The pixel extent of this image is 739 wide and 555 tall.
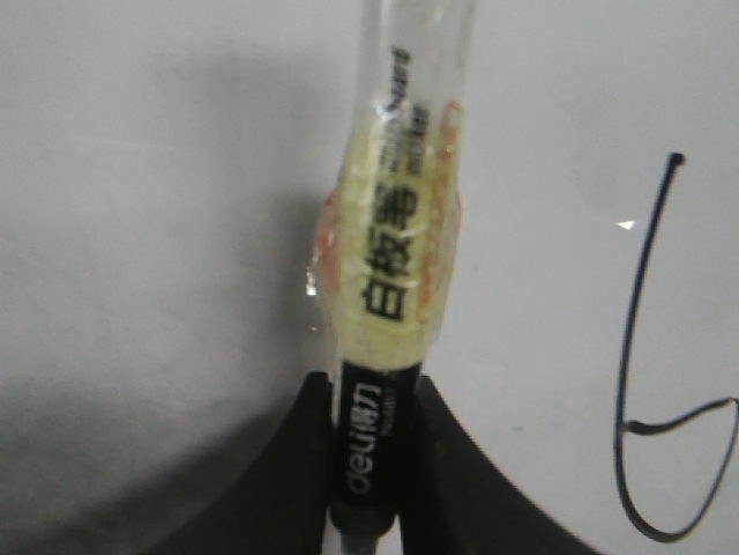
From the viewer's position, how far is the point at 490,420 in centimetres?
15.3

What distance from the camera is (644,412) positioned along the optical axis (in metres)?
0.172

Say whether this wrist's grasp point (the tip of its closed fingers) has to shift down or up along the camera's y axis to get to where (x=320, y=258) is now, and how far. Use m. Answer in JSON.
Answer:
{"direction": "up", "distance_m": 0.032}

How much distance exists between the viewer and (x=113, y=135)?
0.113 m

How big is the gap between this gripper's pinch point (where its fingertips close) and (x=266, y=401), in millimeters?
27

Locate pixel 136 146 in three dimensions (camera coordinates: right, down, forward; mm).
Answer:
(-47, -22, 115)

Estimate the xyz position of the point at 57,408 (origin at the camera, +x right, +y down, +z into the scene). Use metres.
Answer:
(-0.063, 0.031, 0.115)

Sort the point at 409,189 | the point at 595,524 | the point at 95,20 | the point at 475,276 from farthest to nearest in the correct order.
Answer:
the point at 595,524
the point at 475,276
the point at 95,20
the point at 409,189

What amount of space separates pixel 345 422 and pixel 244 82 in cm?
7.2

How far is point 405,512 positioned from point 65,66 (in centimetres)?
10.2

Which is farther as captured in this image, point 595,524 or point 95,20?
point 595,524

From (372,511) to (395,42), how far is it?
0.075 meters

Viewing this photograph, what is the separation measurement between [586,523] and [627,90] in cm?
12.4

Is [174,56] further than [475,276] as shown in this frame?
No

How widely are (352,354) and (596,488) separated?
116mm

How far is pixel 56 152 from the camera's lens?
0.361 ft

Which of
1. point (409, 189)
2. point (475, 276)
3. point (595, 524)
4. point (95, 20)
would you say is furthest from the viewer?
point (595, 524)

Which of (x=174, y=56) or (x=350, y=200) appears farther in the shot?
(x=174, y=56)

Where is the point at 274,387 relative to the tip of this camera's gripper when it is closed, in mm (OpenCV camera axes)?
(-21, -3, 14)

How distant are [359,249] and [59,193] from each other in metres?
0.065

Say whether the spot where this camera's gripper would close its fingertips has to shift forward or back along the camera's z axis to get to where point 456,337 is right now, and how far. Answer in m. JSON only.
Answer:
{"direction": "forward", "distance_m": 0.030}

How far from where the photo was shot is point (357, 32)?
0.126 metres

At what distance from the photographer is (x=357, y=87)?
128 millimetres

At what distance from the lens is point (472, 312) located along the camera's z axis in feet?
0.481

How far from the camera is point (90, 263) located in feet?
0.378

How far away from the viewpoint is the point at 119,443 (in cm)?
12.0

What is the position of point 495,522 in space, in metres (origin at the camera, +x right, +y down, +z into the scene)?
(0.015, 0.031, 0.067)
